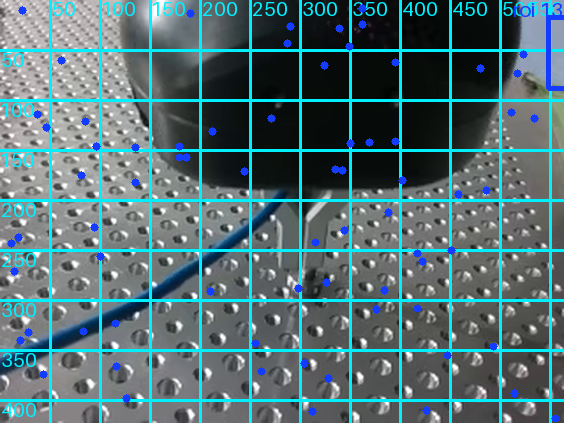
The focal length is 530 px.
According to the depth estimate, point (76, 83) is 43 centimetres from the camera.
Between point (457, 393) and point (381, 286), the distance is 7 centimetres.
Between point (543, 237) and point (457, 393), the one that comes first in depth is point (457, 393).
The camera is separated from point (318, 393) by 21 centimetres.
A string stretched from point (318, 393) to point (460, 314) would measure 9 centimetres.
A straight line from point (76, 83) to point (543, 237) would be 36 centimetres long.
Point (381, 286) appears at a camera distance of 27 centimetres.
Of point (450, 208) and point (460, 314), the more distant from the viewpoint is point (450, 208).
